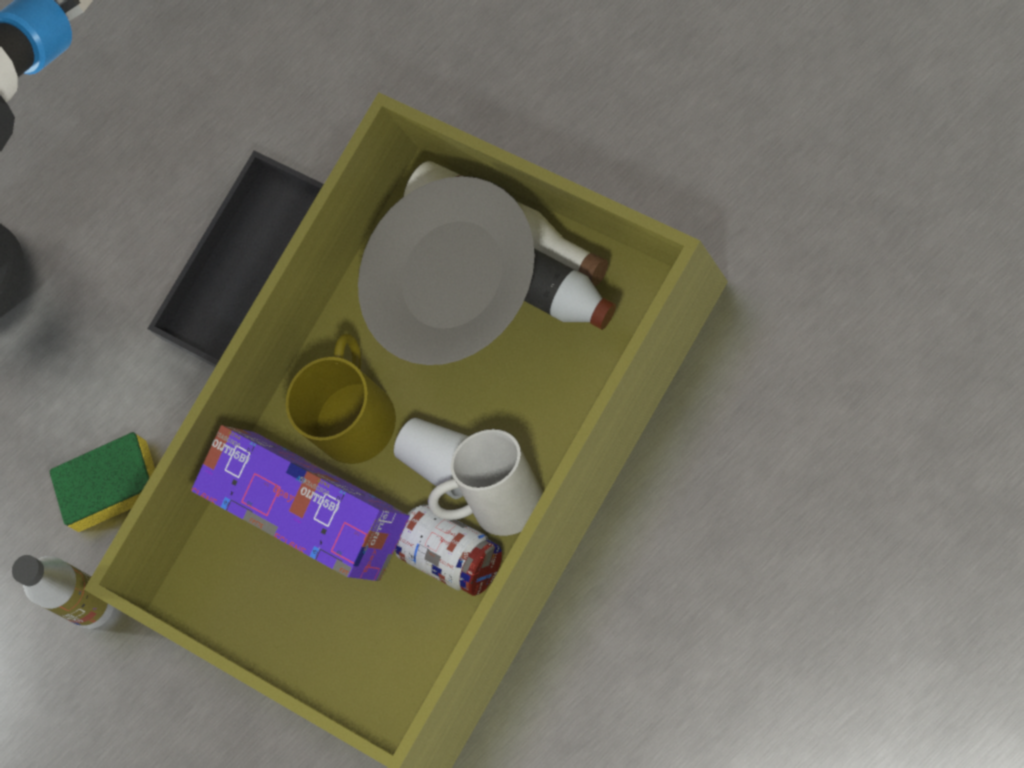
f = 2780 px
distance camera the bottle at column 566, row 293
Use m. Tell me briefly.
Looks like 2.82 meters.

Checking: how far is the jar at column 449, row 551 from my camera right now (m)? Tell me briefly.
About 2.79 meters from the camera.

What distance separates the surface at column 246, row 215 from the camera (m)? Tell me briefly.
It's roughly 3.06 meters from the lens.

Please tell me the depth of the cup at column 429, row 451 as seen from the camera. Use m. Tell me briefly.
The camera is 2.83 meters from the cup at column 429, row 451.

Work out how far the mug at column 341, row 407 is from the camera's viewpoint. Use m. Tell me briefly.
Roughly 2.94 meters.

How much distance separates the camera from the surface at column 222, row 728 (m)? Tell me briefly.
Approximately 2.88 meters.

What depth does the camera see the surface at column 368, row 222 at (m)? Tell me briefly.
It's 2.99 meters away.

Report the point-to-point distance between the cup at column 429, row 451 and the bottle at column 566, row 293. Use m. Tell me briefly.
0.21 meters

